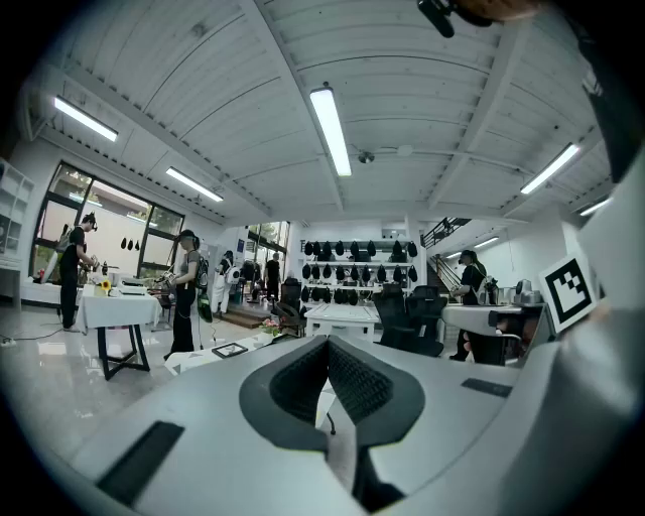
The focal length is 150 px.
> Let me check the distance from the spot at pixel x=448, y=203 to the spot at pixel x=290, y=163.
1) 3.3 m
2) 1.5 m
1
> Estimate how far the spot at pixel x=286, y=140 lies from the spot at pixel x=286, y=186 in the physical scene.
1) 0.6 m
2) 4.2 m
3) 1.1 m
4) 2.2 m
3
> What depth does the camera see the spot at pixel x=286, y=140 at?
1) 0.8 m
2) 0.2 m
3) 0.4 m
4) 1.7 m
4
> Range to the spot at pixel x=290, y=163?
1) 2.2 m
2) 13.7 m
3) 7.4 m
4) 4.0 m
1
